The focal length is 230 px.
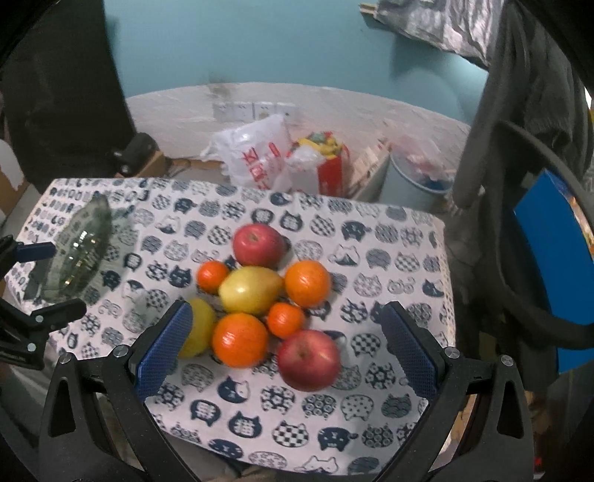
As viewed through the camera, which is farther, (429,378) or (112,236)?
(112,236)

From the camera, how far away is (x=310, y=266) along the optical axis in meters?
0.275

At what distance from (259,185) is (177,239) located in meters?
0.487

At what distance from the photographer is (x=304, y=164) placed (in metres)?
0.636

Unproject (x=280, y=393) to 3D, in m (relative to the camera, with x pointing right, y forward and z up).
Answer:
(-0.008, 0.234, -0.187)

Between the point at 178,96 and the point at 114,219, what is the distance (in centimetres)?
66.3

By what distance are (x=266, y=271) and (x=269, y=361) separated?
11.6cm

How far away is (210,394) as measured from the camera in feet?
0.729

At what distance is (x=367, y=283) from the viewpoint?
1.049ft

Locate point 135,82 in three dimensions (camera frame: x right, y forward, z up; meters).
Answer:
(-0.674, 0.669, 0.701)

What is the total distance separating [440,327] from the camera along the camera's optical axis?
0.250 metres

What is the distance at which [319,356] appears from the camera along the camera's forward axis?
211 millimetres

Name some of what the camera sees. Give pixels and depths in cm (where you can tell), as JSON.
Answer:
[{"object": "large orange", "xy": [240, 338], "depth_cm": 23.1}, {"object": "glass plate", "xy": [84, 255]}]

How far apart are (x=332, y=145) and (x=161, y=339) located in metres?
0.765

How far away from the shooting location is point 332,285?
321 millimetres

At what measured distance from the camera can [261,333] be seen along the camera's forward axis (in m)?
0.242

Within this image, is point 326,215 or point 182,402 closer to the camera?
point 182,402

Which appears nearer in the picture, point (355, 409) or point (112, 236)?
point (355, 409)
